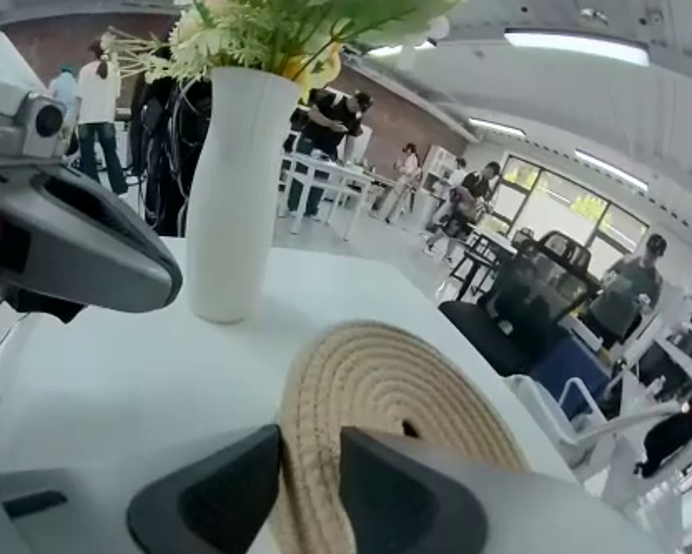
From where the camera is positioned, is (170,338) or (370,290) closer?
(170,338)

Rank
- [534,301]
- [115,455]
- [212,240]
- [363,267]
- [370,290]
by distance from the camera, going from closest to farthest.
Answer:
[115,455], [212,240], [370,290], [363,267], [534,301]

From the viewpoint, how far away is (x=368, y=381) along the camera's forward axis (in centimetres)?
13.7

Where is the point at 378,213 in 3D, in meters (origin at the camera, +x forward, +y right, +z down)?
(5.100, 0.667, -1.286)

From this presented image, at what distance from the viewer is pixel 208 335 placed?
0.233m

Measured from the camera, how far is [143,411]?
14.1 cm

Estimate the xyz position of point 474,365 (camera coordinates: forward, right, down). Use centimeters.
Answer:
(37.1, 21.0, 13.6)

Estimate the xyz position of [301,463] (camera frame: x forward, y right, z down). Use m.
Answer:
(0.088, -0.017, 0.079)

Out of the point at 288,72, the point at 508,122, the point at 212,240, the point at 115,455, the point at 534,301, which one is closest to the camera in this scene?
the point at 115,455

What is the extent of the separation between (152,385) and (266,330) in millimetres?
136

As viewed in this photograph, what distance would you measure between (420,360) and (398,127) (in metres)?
5.916

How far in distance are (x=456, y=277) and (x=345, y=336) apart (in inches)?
150.59

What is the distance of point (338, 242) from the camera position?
121.21 inches

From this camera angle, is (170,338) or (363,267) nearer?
(170,338)

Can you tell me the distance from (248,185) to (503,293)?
1.677 metres

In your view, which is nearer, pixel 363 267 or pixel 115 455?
pixel 115 455

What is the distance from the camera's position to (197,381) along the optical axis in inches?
7.28

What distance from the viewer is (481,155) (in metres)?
5.920

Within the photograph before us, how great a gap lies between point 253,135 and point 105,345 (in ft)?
0.769

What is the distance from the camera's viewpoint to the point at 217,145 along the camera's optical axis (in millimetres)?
175

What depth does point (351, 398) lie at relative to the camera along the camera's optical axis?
0.126m

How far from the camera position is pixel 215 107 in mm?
161

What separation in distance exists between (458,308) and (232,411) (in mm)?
1415
